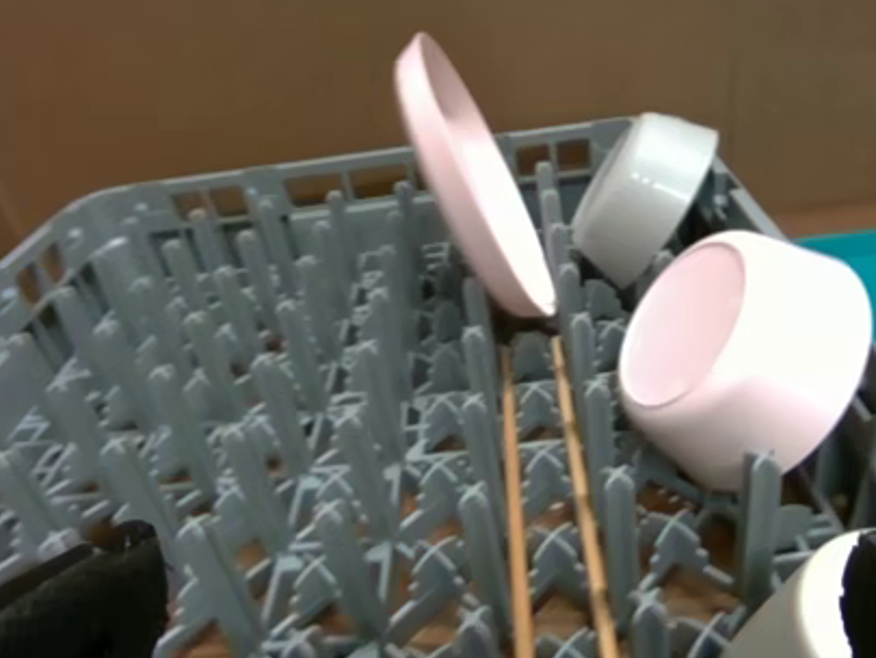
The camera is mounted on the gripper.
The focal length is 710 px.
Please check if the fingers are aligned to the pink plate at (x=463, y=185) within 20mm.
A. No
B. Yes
A. No
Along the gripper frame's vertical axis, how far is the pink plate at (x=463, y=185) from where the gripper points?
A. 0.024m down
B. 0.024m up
A. 0.024m down
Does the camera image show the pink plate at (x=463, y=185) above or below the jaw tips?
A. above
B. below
A. above
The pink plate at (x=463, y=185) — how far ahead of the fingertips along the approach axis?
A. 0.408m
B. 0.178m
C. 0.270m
C. 0.270m
